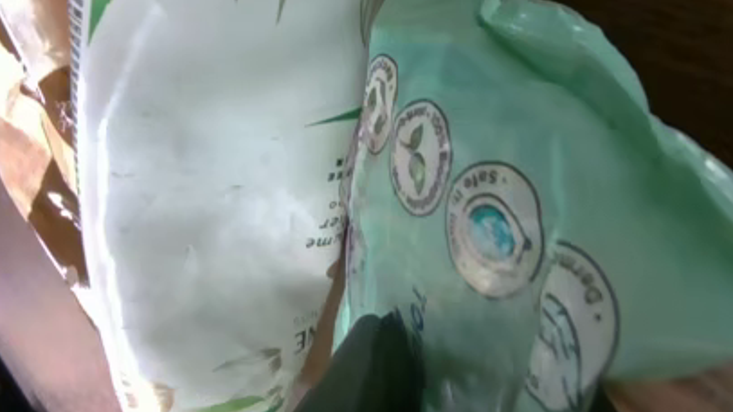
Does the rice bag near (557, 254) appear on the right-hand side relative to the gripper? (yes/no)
yes

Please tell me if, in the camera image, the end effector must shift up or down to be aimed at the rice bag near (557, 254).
up

